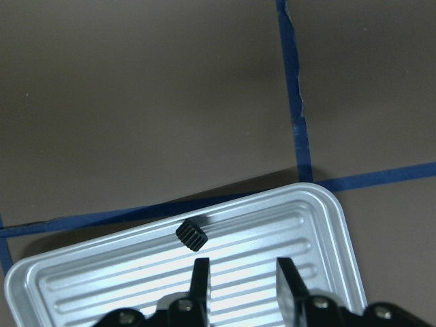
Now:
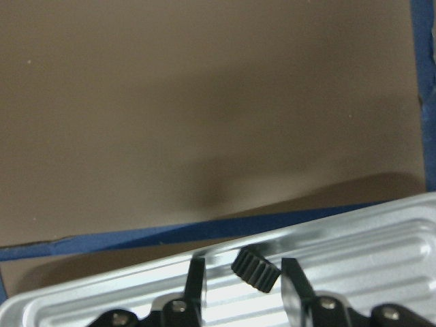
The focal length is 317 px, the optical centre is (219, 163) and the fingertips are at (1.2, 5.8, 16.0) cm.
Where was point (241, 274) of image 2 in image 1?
[181, 239]
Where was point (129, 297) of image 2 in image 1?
[103, 259]
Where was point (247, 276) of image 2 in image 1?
[185, 240]
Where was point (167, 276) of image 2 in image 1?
[131, 243]
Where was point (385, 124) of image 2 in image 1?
[271, 137]
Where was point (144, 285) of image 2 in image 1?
[114, 250]
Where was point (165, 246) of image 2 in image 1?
[128, 222]
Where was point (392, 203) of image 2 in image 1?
[279, 188]
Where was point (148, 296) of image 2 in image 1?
[117, 257]
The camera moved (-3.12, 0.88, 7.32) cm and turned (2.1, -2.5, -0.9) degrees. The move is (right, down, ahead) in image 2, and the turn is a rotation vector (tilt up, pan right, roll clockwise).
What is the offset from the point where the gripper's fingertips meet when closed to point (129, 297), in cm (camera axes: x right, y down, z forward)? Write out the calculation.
Match in image 1: (103, 259)
Lens distortion: small
Without the rotation = (103, 259) rotated by (-2.1, 2.5, 0.9) degrees = (116, 269)
Shift in y = 269 − 297 = -28 px
Pixels from centre = 269 − 163 = 106 px
Depth = (focal length × move down − pixels from centre × move ahead) ÷ shift = (317 × 0.88 − 106 × 7.32) ÷ (-28) = (278.96 − 775.92) ÷ (-28) = -496.96 ÷ (-28) = 17.7 cm
Right of the camera = (x − centre x) × depth ÷ focal length = (129 − 219) × 17.7 ÷ 317 = -5.0 cm
Down from the camera = (y − centre y) × depth ÷ focal length = (297 − 163) × 17.7 ÷ 317 = 7.5 cm
Offset = (right, down, depth) − fingertips = (-5.0, 7.5, 17.7) − (1.2, 5.8, 16.0) = (-6.2, 1.7, 1.7) cm
If I closed now, would that point be between the fingertips? no
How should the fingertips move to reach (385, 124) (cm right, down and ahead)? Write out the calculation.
Match in image 1: (271, 137)
Lens distortion: small
Without the rotation = (271, 137) rotated by (-2.1, 2.5, 0.9) degrees = (285, 149)
Shift in x = 285 − 385 = -100 px
Pixels from centre = 285 − 219 = 66 px
Depth = (focal length × move right − pixels from centre × move ahead) ÷ shift = (317 × (-3.12) − 66 × 7.32) ÷ (-100) = (-989.04 − 483.12) ÷ (-100) = -1472.16 ÷ (-100) = 14.7 cm
Right of the camera = (x − centre x) × depth ÷ focal length = (385 − 219) × 14.7 ÷ 317 = 7.7 cm
Down from the camera = (y − centre y) × depth ÷ focal length = (124 − 163) × 14.7 ÷ 317 = -1.8 cm
Offset = (right, down, depth) − fingertips = (7.7, -1.8, 14.7) − (1.2, 5.8, 16.0) = (6.5, -7.6, -1.3) cm
If I closed now, would that point be between the fingertips? no
